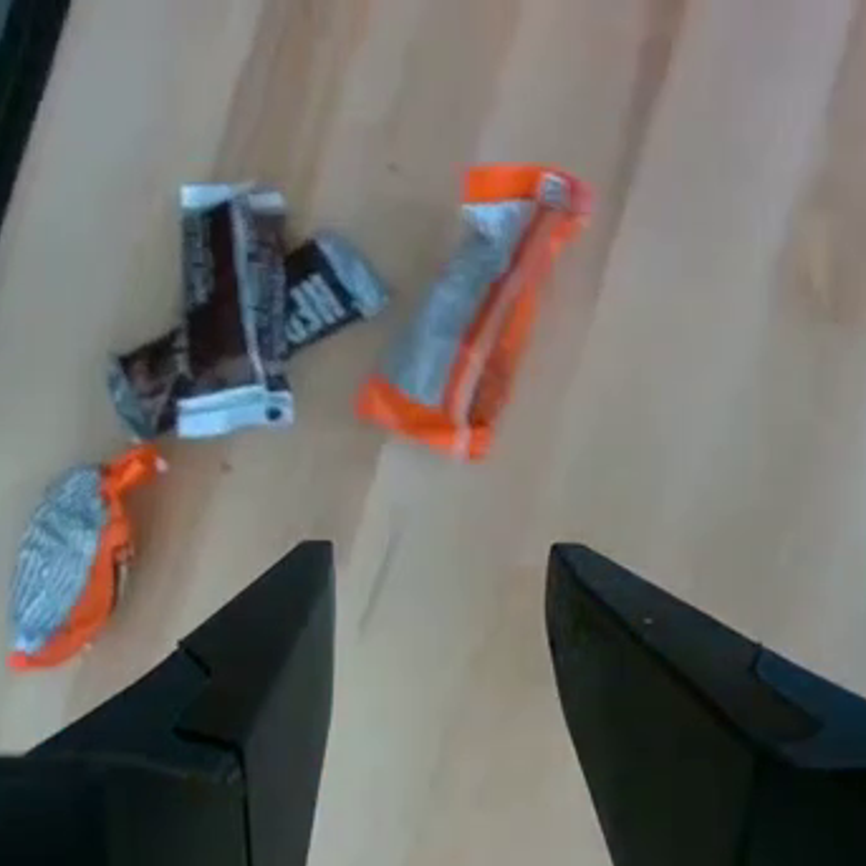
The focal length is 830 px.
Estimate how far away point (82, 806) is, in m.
0.035
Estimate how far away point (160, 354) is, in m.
0.242
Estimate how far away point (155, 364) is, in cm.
24.1
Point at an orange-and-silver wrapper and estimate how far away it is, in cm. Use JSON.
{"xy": [435, 390], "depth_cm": 22.7}
